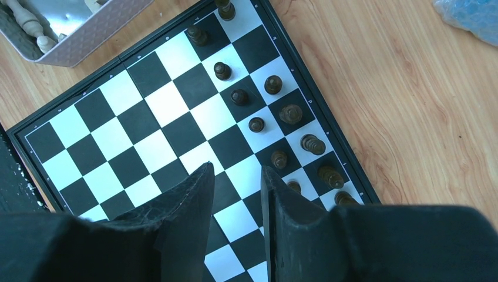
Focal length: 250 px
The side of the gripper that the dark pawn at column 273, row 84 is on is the right.
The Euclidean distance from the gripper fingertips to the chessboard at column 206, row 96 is 128 millimetres.
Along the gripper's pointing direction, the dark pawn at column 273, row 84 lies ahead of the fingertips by 103 millimetres.
